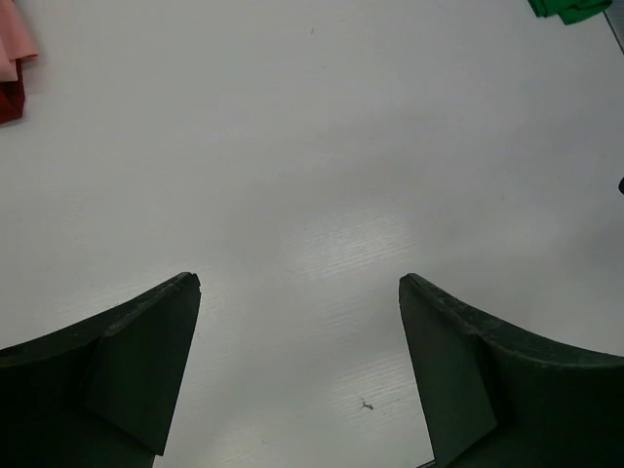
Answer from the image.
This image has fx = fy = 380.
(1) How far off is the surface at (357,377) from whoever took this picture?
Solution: About 15.0 in.
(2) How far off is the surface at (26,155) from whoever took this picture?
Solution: About 14.8 in.
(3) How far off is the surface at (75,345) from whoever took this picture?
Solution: About 3.1 in.
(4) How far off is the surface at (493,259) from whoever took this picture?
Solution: About 17.2 in.
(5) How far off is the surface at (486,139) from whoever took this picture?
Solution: About 18.6 in.
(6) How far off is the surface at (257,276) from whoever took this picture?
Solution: About 15.2 in.
